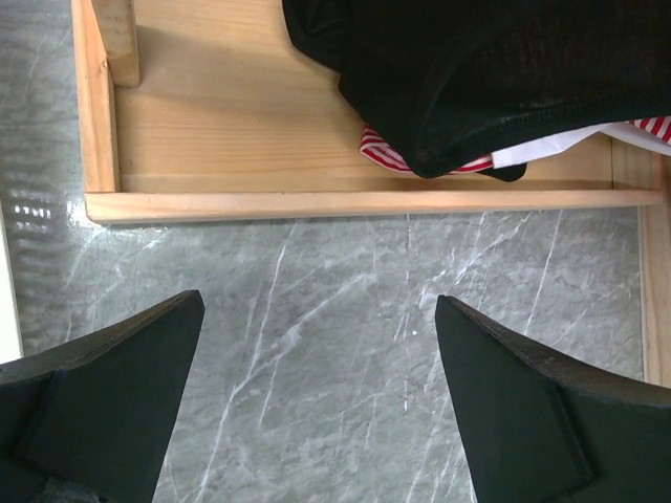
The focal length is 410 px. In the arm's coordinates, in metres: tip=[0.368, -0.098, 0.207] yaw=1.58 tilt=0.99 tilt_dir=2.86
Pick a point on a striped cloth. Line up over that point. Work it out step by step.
Striped cloth: at (375, 149)
Where the gripper would land: (228, 285)
Gap right in the image: about 0.120 m
Gap up in the image: about 0.121 m
Image right, in the arm's axes = (cos(yaw), sin(yaw)) = (cos(1.58), sin(1.58)) = (-0.009, 1.000)
Image up, in the arm's axes = (-sin(yaw), cos(yaw)) = (-1.000, -0.009)
Move = gap right * image right + gap up * image up = 0.120 * (-0.009, 1.000) + 0.121 * (-1.000, -0.009) = (-0.122, 0.119) m
New position = tip + move = (0.368, -0.098) + (-0.122, 0.119) = (0.246, 0.021) m
Length of the move = sqrt((-0.122)^2 + 0.119^2) = 0.170 m
Already lined up (within 0.02 m)? 0.170 >= 0.02, so no
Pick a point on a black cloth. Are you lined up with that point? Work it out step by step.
Black cloth: at (457, 81)
Where the gripper would land: (228, 285)
Gap right in the image: about 0.098 m
Gap up in the image: about 0.121 m
Image right, in the arm's axes = (cos(yaw), sin(yaw)) = (cos(1.58), sin(1.58)) = (-0.009, 1.000)
Image up, in the arm's axes = (-sin(yaw), cos(yaw)) = (-1.000, -0.009)
Move = gap right * image right + gap up * image up = 0.098 * (-0.009, 1.000) + 0.121 * (-1.000, -0.009) = (-0.122, 0.097) m
New position = tip + move = (0.368, -0.098) + (-0.122, 0.097) = (0.246, -0.001) m
Length of the move = sqrt((-0.122)^2 + 0.097^2) = 0.156 m
Lined up (within 0.02 m)? 0.156 >= 0.02, so no
